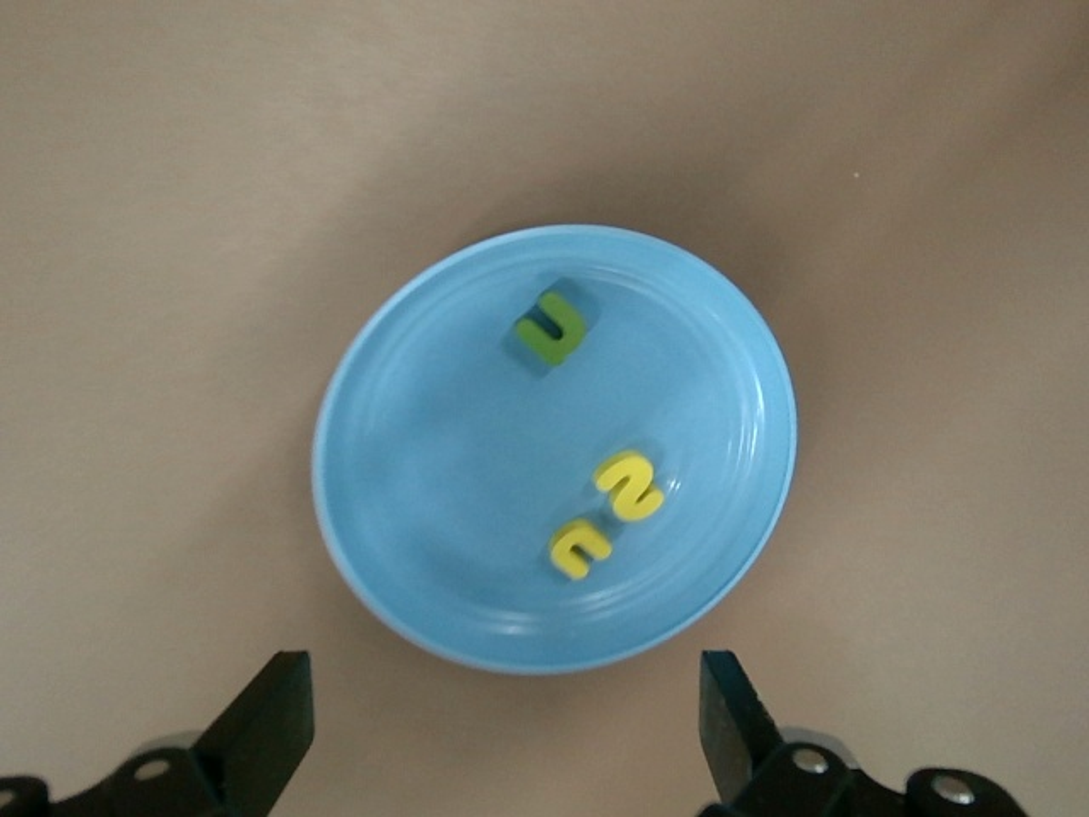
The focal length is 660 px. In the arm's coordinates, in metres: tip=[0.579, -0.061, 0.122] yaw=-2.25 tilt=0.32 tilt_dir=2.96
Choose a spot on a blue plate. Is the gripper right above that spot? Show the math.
Blue plate: pixel (443, 460)
Spot straight below the gripper: (478, 458)
Offset right in the image ≈ -0.014 m
Offset up in the image ≈ 0.000 m
Image right, in the arm's axes = (cos(yaw), sin(yaw)) = (cos(-2.25), sin(-2.25)) = (-0.628, -0.778)
Image up, in the arm's axes = (-sin(yaw), cos(yaw)) = (0.778, -0.628)
Move = offset right * image right + offset up * image up = -0.014 * (-0.628, -0.778) + 0.000 * (0.778, -0.628) = (0.009, 0.011) m
Target = tip + move = (0.579, -0.061) + (0.009, 0.011) = (0.588, -0.050) m
Distance to move = sqrt(0.009^2 + 0.011^2) = 0.014 m
Lined up (within 0.02 m)? 0.014 < 0.02, so yes
